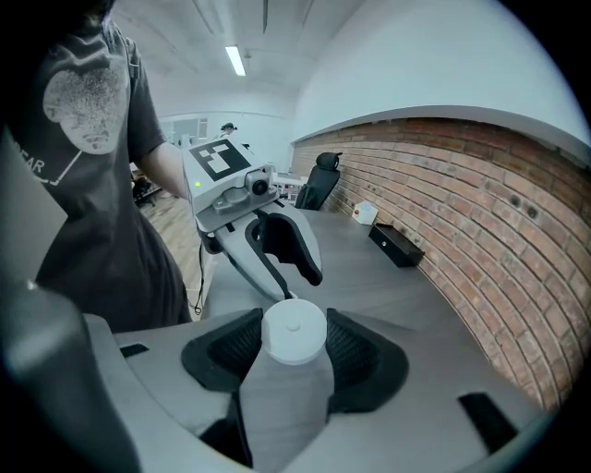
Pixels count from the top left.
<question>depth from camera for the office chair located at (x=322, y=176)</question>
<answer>1.166 m.</answer>
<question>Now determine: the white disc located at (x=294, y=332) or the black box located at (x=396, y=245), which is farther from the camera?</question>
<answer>The black box.</answer>
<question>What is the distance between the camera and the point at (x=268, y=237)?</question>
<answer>0.177 m.</answer>
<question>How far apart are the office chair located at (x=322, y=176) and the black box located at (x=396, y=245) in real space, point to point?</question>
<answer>0.891 m.</answer>
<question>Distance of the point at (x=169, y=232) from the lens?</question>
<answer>1.521 m.</answer>
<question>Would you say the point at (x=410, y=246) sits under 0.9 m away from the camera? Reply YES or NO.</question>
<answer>YES.</answer>
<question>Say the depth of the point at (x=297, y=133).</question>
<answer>2.637 m.</answer>
